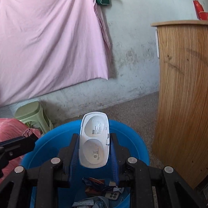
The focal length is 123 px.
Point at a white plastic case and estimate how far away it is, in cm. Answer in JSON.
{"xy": [94, 141], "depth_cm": 10.3}
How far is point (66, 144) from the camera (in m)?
0.319
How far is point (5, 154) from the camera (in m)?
0.086
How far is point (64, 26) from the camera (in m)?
0.796
